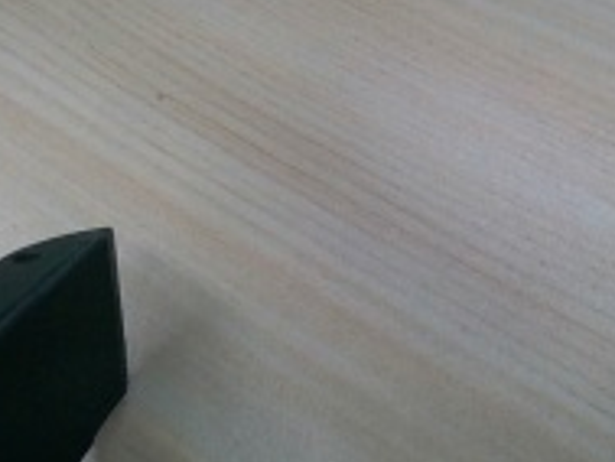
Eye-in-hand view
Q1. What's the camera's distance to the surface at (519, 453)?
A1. Approximately 96 millimeters.

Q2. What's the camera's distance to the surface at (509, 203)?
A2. Approximately 111 millimeters.

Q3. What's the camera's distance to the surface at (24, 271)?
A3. Approximately 77 millimeters.

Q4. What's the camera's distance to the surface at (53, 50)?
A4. Approximately 134 millimeters.

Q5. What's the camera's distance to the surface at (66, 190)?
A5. Approximately 122 millimeters.

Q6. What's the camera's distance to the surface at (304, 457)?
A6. Approximately 100 millimeters.

